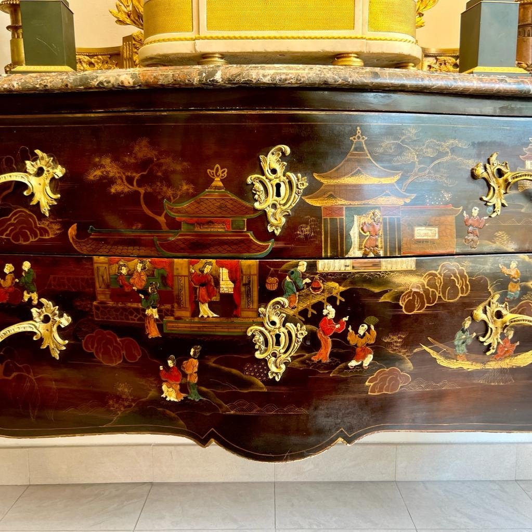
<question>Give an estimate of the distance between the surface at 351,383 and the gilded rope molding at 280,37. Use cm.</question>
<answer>About 52.0 cm, straight-line.</answer>
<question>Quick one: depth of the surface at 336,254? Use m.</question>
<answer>About 0.996 m.</answer>
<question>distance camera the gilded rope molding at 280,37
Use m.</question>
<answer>Close to 1.162 m.</answer>
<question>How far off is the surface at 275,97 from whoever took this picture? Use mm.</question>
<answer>Roughly 972 mm from the viewpoint.</answer>
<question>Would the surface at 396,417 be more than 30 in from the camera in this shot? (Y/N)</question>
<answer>Y.</answer>
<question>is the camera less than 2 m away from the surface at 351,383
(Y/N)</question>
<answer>Y.</answer>
